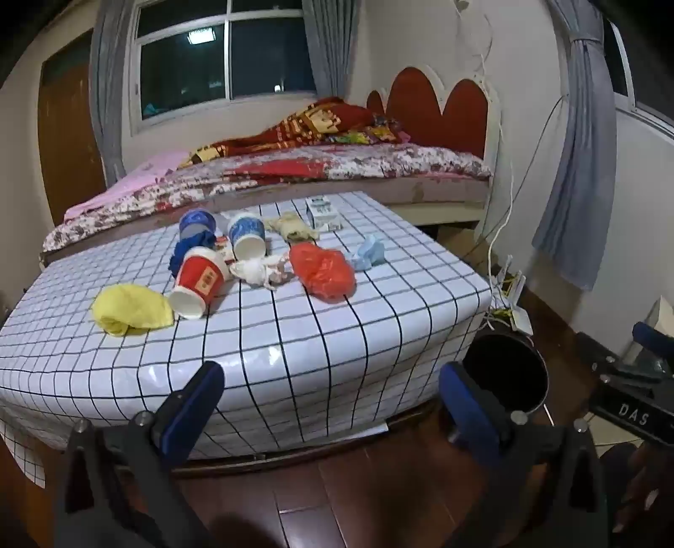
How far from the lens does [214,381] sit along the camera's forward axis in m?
0.101

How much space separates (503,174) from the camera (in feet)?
2.975

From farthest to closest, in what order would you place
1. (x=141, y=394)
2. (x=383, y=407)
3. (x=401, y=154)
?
1. (x=401, y=154)
2. (x=383, y=407)
3. (x=141, y=394)

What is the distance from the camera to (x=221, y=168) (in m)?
0.793

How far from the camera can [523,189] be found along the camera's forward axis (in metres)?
0.821

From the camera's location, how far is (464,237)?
43.80 inches

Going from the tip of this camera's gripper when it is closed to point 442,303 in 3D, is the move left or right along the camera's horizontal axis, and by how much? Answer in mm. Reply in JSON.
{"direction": "right", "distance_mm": 146}

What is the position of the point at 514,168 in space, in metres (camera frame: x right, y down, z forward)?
(0.813, -0.520, 0.831)

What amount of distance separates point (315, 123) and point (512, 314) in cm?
148.8

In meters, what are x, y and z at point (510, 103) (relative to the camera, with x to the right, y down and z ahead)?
(0.788, -0.802, 0.698)

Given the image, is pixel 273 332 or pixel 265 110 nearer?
pixel 273 332

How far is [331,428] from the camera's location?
1.328 feet

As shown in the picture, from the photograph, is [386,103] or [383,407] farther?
[386,103]

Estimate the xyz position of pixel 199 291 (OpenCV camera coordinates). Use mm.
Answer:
(-165, 6, 297)

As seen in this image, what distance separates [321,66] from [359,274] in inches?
84.65

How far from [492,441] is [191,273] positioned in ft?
1.121

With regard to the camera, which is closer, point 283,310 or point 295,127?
point 283,310

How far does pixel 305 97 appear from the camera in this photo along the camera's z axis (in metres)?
1.776

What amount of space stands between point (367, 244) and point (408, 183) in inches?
24.26

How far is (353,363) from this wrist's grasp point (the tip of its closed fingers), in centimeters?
16.6

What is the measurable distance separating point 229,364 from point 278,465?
42.8 centimetres

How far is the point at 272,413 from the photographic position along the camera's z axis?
29.8 centimetres

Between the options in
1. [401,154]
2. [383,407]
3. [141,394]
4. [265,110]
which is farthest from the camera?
[265,110]

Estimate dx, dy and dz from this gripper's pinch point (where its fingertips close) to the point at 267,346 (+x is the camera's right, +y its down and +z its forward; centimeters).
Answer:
(-6.8, 3.0, 14.0)

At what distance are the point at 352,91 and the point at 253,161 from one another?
1.541 m

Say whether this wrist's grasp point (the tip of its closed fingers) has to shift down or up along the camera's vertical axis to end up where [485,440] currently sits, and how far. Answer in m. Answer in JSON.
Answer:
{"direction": "down", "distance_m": 0.018}

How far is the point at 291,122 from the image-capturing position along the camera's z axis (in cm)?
160.2
